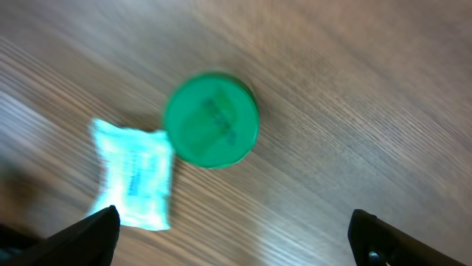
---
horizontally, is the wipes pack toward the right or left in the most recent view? Left.
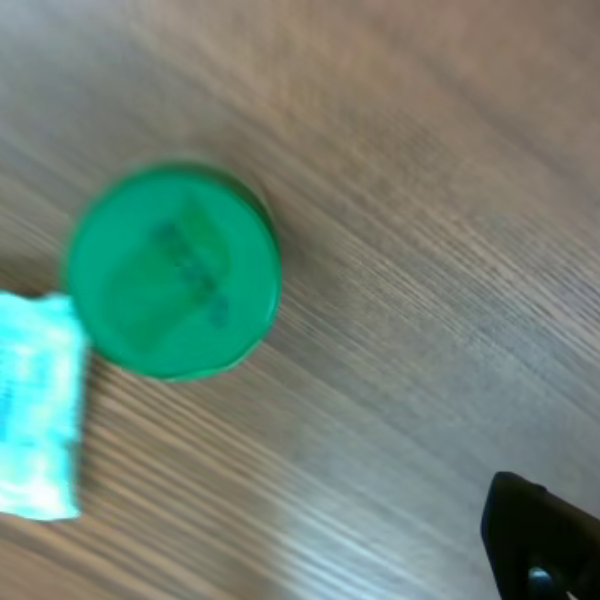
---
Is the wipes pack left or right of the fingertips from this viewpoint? Left.
